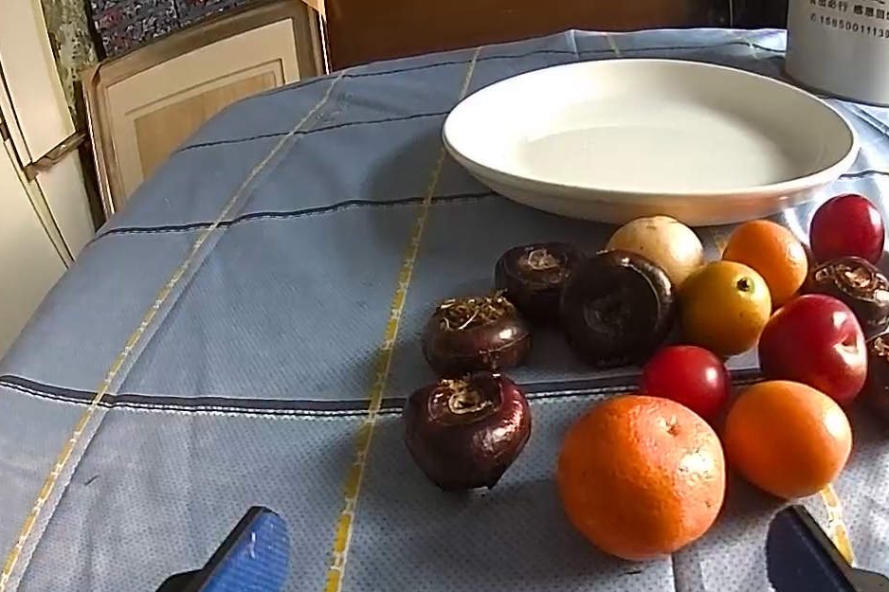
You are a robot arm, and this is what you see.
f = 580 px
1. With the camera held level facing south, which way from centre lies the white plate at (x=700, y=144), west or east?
West
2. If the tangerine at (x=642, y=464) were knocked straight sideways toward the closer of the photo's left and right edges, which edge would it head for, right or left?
Right
